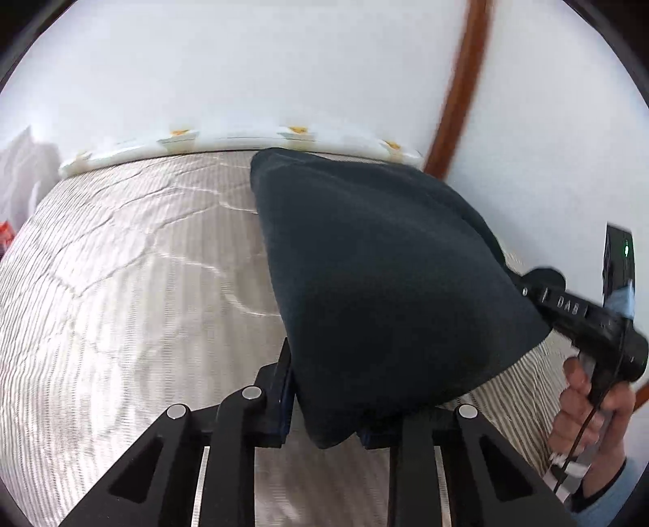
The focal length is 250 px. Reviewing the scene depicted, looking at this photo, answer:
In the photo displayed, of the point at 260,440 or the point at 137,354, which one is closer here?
the point at 260,440

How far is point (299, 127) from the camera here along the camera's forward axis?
45.8cm

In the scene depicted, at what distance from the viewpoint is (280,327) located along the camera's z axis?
17.3 centimetres

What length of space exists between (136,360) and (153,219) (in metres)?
0.18

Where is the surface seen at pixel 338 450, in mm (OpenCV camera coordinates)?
(11, 97, 118)

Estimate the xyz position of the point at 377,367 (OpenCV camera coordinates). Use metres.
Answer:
(0.019, 0.029, 0.078)

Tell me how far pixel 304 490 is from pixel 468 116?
809 mm

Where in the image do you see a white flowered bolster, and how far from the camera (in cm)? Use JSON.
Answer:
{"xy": [243, 140], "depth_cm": 41.3}

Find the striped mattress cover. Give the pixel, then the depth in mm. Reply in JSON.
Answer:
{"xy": [142, 284], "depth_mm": 172}

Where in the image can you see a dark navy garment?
(385, 284)

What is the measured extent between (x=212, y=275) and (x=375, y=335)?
158 mm

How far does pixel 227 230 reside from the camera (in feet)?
0.79

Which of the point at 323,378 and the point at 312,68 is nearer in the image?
the point at 323,378

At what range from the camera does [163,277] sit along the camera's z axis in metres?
0.18

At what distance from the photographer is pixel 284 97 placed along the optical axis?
0.41 metres

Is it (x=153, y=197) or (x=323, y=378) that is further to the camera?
(x=153, y=197)

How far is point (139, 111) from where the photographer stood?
0.31m

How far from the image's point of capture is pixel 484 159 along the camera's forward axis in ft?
1.61

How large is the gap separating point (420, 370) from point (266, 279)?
0.15 m

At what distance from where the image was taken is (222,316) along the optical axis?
0.556ft
